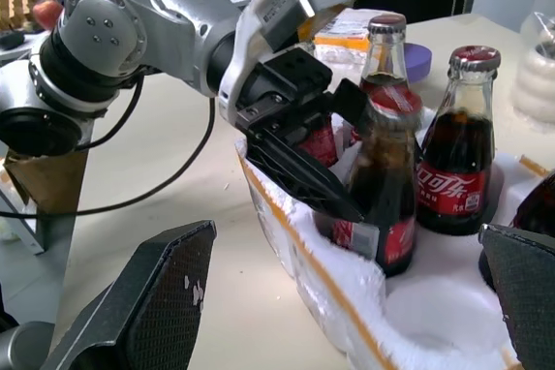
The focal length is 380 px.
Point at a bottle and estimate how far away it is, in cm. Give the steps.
Pixel: (454, 167)
Endpoints: (445, 234), (471, 46)
Size in pixels = √((471 - 445)² + (234 - 46)²) = 190 px
Physical size ≈ 12.8 cm
Depth = focal length · physical size / size in pixels = 380 · 12.8 / 190 = 25.6 cm
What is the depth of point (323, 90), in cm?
23.4
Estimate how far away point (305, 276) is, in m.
0.260
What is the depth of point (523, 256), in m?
0.083
